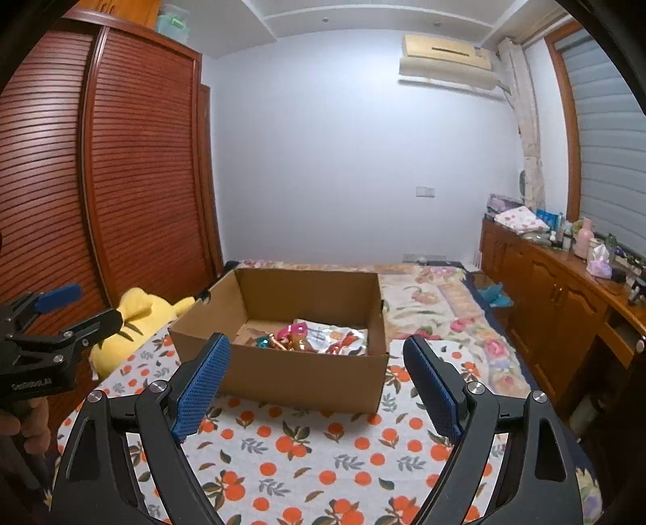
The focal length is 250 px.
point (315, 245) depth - 2.26 m
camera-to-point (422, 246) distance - 2.09 m
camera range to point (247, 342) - 0.44 m
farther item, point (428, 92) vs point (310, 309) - point (428, 92)
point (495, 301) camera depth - 1.44 m
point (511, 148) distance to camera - 1.55 m
